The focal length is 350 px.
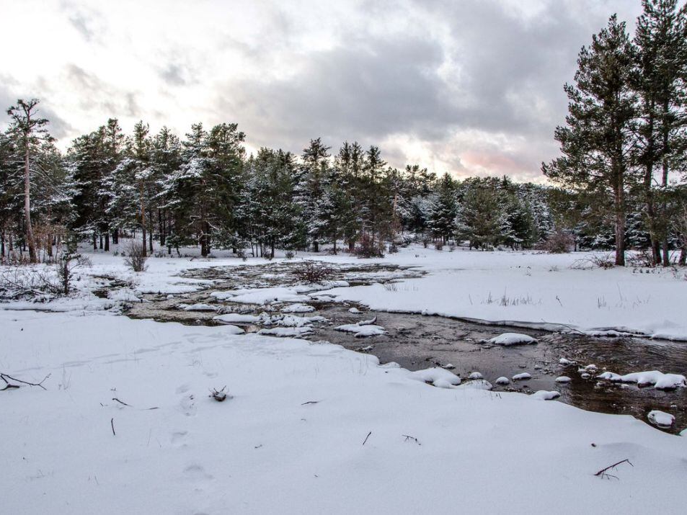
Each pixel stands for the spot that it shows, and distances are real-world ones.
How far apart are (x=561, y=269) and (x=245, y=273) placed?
1596cm

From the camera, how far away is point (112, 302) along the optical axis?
9.42m

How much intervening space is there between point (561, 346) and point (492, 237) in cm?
4250

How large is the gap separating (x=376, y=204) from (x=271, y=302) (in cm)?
3402

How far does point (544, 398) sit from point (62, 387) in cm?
528

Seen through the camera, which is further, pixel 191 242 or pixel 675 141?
pixel 191 242

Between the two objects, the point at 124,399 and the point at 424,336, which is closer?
the point at 124,399

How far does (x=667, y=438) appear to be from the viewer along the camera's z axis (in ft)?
9.36

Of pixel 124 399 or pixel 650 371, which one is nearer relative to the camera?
pixel 124 399

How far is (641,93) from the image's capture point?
15.9m

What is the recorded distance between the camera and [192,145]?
30745 millimetres

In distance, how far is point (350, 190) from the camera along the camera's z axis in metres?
41.6

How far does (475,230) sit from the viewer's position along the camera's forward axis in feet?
152

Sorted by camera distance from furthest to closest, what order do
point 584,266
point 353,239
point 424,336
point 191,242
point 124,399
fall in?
point 353,239, point 191,242, point 584,266, point 424,336, point 124,399

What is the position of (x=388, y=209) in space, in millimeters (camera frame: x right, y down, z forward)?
(5413, -5850, 43240)

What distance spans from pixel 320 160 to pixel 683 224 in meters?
43.2

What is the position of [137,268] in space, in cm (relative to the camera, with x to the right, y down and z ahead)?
(-1045, 54, 1729)

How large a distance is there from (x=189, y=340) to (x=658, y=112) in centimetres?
1958

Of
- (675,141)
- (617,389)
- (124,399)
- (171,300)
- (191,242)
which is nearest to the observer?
(124,399)

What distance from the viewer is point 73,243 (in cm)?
1523

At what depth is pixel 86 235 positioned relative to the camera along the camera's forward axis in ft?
117

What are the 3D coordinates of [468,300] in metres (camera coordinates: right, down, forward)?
(3.40, 1.17, 9.74)

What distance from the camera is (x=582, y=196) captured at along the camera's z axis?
1649 centimetres
